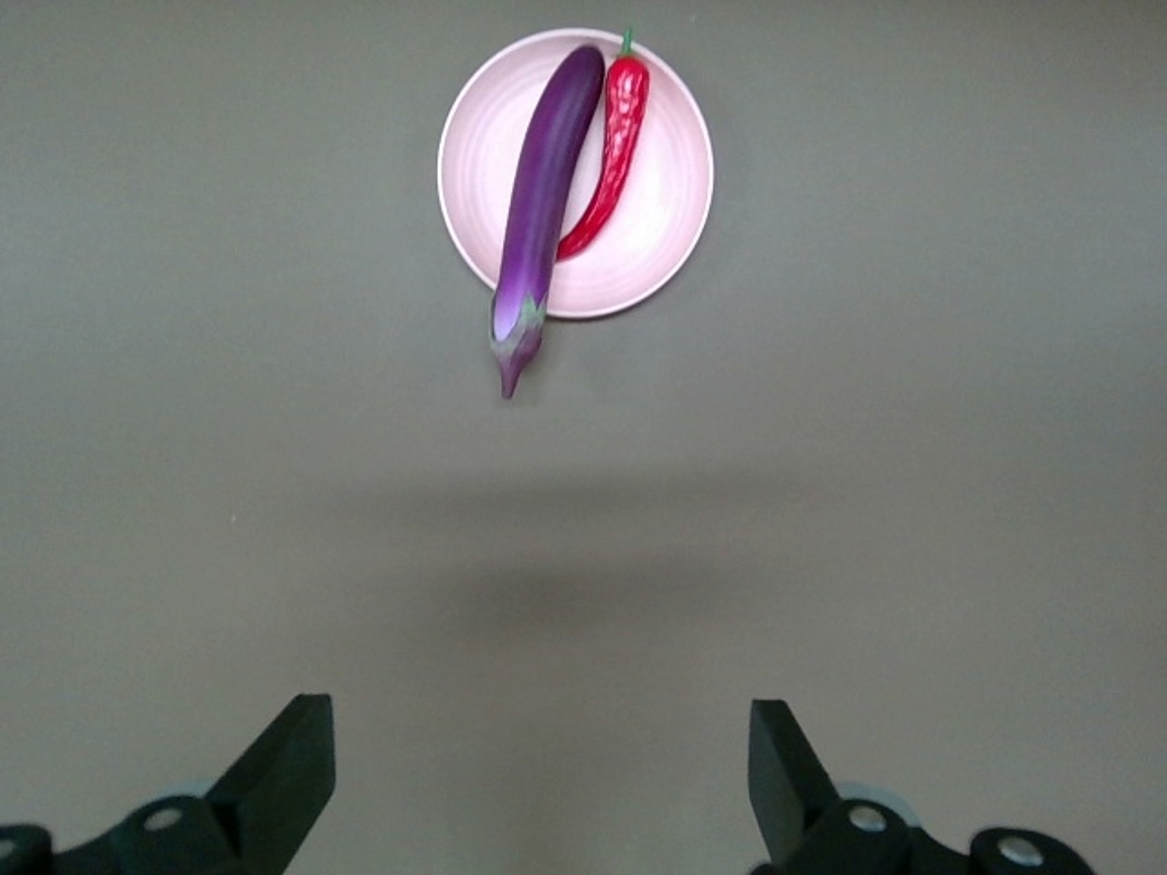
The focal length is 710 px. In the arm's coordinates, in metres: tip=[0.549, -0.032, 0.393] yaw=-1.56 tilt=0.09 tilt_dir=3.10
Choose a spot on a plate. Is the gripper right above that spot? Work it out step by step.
Plate: at (671, 228)
Going straight down, the gripper lands at: (578, 434)
Error right in the image ≈ 0.074 m
Error up in the image ≈ 0.153 m
Image right, in the arm's axes = (cos(yaw), sin(yaw)) = (cos(-1.56), sin(-1.56)) = (0.011, -1.000)
Image up, in the arm's axes = (-sin(yaw), cos(yaw)) = (1.000, 0.011)
Move = error right × image right + error up × image up = 0.074 × (0.011, -1.000) + 0.153 × (1.000, 0.011) = (0.154, -0.072) m
New position = tip + move = (0.549, -0.032) + (0.154, -0.072) = (0.703, -0.104) m
Distance to move = √(0.154² + (-0.072)²) = 0.170 m
Lined up (within 0.02 m)? 0.170 ≥ 0.02, so no
